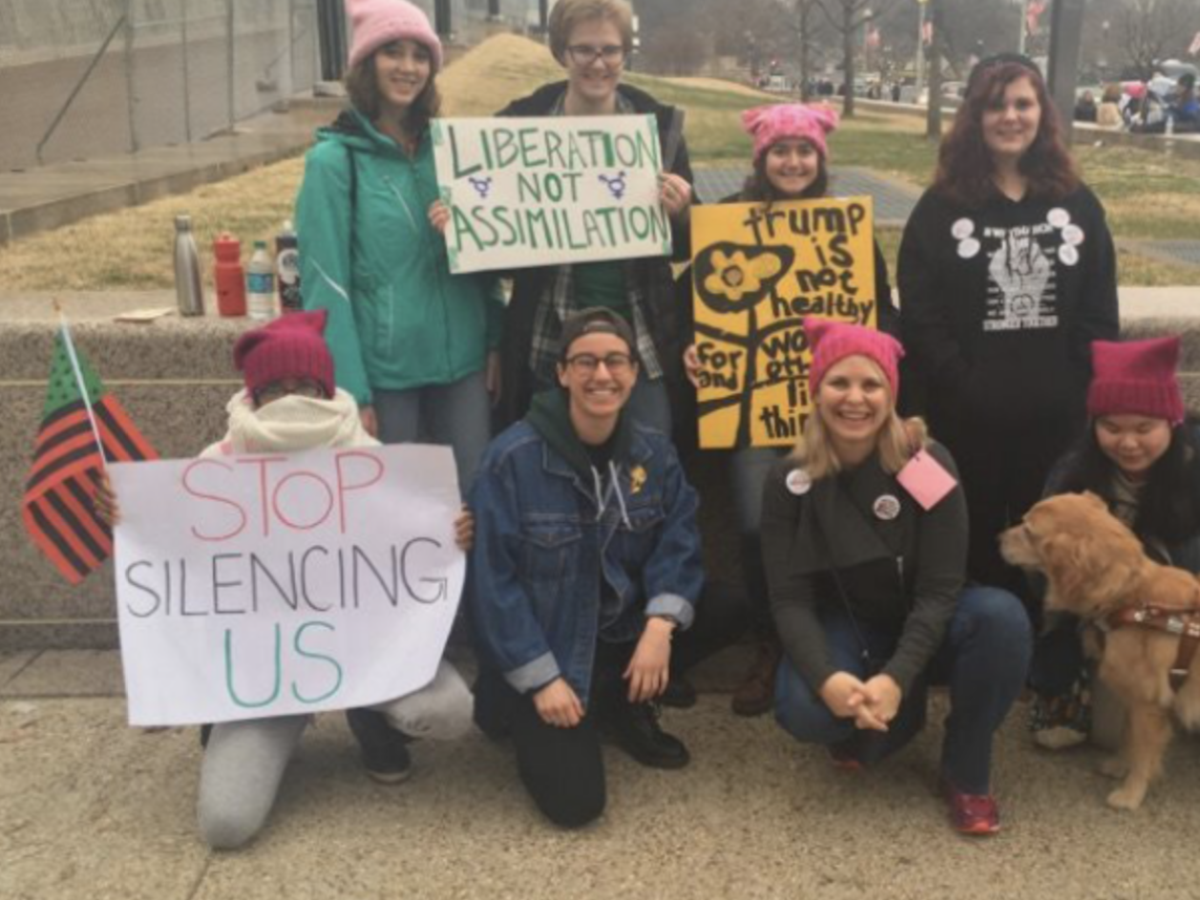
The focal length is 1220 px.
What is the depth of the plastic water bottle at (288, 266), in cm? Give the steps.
Opposite edges: (285, 221), (292, 311)
Physical size ≈ 29.4 cm
Size in the image = √((292 − 285)² + (311 − 221)²) = 90 px
Distance from the camera = focal length × physical size / size in the image = 1220 × 29.4 / 90 = 398.5 cm
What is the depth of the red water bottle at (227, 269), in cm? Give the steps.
Opposite edges: (225, 232), (233, 318)
Physical size ≈ 29.4 cm
Size in the image = √((233 − 225)² + (318 − 232)²) = 86 px
Distance from the camera = focal length × physical size / size in the image = 1220 × 29.4 / 86 = 417.1 cm
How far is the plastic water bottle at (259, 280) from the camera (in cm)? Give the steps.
Opposite edges: (257, 240), (263, 320)
Physical size ≈ 26.8 cm
Size in the image = √((263 − 257)² + (320 − 240)²) = 80 px
Distance from the camera = focal length × physical size / size in the image = 1220 × 26.8 / 80 = 408.7 cm
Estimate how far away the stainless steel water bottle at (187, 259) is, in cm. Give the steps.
Opposite edges: (184, 213), (192, 317)
Physical size ≈ 35.2 cm
Size in the image = √((192 − 184)² + (317 − 213)²) = 104 px
Distance from the camera = focal length × physical size / size in the image = 1220 × 35.2 / 104 = 412.9 cm
